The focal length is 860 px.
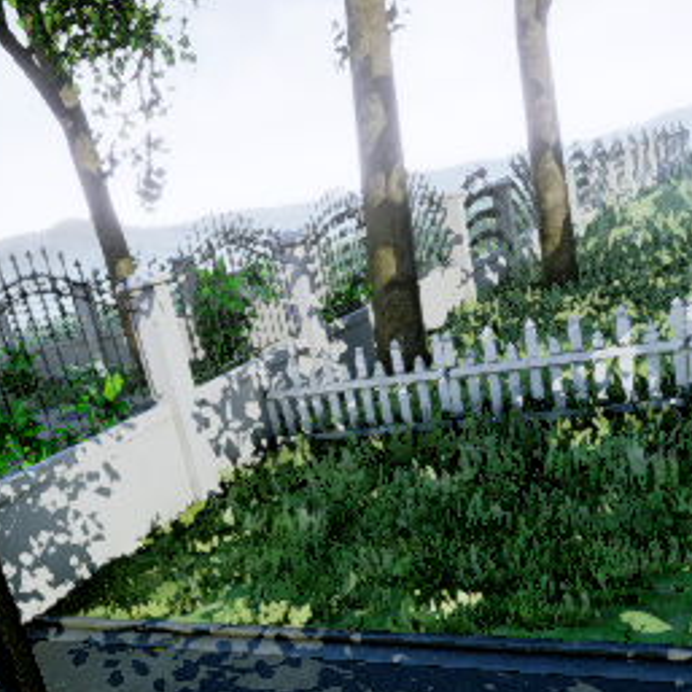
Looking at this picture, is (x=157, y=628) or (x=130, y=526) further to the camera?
(x=130, y=526)

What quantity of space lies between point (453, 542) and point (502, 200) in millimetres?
14910

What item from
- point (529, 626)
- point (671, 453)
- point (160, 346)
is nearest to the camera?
point (529, 626)

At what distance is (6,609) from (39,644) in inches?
118

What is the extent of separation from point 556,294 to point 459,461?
25.3 ft

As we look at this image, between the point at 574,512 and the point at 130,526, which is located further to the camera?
the point at 130,526

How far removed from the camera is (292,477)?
9491 millimetres

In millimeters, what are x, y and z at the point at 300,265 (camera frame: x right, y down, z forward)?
(-663, -962, 12133)

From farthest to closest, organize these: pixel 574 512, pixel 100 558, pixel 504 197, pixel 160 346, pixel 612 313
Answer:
1. pixel 504 197
2. pixel 612 313
3. pixel 160 346
4. pixel 100 558
5. pixel 574 512

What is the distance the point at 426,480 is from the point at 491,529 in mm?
1385

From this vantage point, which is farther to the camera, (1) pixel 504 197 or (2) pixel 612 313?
(1) pixel 504 197

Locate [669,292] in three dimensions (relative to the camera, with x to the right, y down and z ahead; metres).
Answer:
(4.81, -0.62, 14.14)

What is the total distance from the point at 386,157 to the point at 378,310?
6.39 ft

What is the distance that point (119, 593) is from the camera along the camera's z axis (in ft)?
24.2

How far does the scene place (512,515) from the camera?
7.13 meters

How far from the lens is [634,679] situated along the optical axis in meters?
4.68

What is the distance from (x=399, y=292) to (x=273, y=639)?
705 cm

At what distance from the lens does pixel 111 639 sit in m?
6.49

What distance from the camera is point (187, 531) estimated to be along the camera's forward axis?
8.61 metres

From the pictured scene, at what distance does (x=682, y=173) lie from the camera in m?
46.9

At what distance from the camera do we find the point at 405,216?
40.7 feet

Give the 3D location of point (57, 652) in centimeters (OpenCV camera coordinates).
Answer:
(-232, 245, 640)

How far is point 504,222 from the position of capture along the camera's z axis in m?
21.0
